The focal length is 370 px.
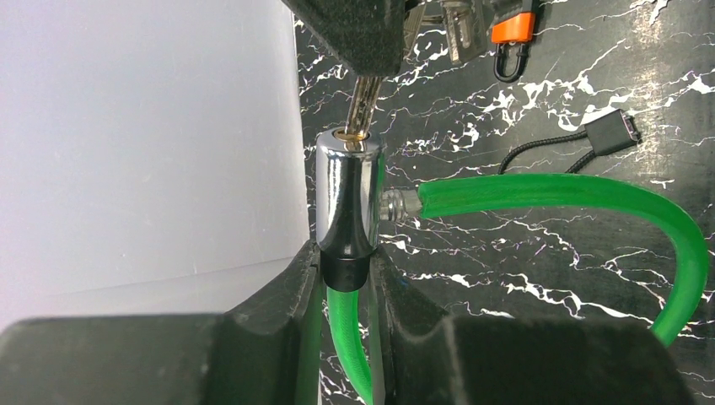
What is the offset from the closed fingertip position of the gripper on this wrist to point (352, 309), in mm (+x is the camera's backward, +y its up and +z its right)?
(6, -23, 3)

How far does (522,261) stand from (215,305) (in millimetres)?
519

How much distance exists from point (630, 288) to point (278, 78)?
2.184ft

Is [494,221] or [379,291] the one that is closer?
[379,291]

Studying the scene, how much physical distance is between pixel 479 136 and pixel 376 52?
1.294 feet

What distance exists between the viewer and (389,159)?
0.567 m

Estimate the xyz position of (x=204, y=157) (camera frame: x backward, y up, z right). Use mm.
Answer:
(-647, 87, -260)

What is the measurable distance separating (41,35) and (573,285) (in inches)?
29.58

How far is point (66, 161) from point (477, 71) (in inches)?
22.88

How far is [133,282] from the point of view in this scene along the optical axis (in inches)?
22.78

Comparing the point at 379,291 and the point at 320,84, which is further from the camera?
the point at 320,84

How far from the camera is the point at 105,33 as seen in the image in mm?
551

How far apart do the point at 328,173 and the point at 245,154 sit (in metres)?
0.626

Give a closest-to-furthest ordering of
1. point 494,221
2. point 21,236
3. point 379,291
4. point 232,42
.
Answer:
point 379,291, point 494,221, point 21,236, point 232,42

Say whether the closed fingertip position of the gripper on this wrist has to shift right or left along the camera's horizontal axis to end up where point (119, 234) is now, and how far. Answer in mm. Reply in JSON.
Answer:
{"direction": "left", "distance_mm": 360}

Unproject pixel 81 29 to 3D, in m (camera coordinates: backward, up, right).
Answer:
(-0.532, 0.261, -0.398)

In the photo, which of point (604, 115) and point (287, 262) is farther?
point (287, 262)

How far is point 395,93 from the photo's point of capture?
0.546 meters

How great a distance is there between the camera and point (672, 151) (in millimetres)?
312

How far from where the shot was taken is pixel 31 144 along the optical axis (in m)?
0.498

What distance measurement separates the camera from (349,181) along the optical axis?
10.7 centimetres

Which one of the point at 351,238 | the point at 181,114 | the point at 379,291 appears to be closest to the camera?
the point at 379,291

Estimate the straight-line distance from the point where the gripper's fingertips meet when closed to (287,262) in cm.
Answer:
62.9

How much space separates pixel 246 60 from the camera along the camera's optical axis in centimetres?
69.6

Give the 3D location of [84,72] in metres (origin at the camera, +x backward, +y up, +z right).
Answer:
(-0.535, 0.199, -0.396)

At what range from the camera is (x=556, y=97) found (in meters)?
0.377

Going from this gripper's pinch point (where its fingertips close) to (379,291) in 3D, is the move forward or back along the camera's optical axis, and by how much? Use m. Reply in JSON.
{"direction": "back", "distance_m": 0.057}
